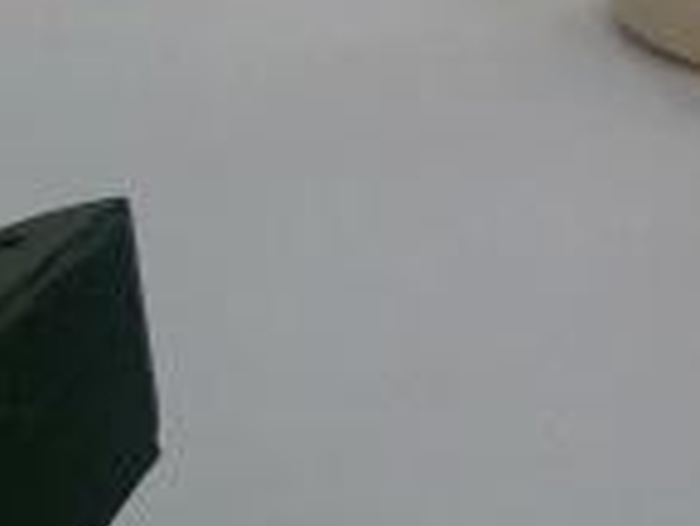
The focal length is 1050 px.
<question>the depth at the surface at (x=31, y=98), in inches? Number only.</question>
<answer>12.7</answer>
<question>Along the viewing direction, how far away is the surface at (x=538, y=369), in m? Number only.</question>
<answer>0.220</answer>
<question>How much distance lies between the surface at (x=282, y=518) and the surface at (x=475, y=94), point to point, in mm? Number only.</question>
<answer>175</answer>
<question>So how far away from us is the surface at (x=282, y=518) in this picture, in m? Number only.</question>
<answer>0.191</answer>
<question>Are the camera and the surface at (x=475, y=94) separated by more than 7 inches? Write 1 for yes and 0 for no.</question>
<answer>1</answer>
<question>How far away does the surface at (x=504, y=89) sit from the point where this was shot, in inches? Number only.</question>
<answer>13.0</answer>
